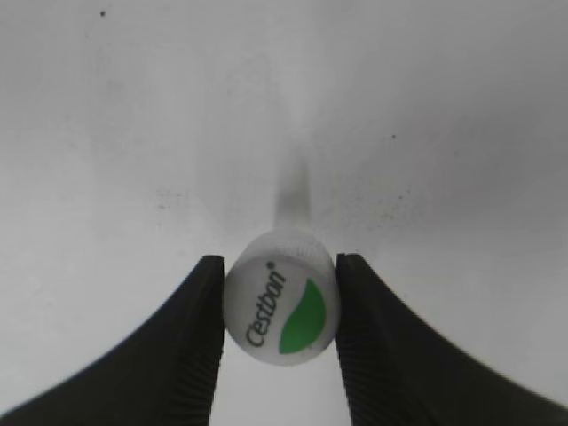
**Question:** Can you tell if the spot at (532,158) is closer to the camera than the spot at (91,376)?
**Answer:** No.

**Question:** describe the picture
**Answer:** A white cap with a green leaf shape and printed text sits between two dark gripper fingers, over a pale, speckled surface.

**Question:** which is nearer, the spot at (349,275) or the spot at (10,254)
**Answer:** The spot at (349,275).

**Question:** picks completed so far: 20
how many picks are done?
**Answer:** 20 picks are done.

**Question:** Range to the cap seen at (281,306)?
**Answer:** About 105mm.

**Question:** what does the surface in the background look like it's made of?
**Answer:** It's a smooth, pale, speckled surface, but I can't tell the material for sure.

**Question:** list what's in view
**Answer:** bottle cap, two dark gripper fingers, pale surface

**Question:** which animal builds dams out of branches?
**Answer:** the beaver

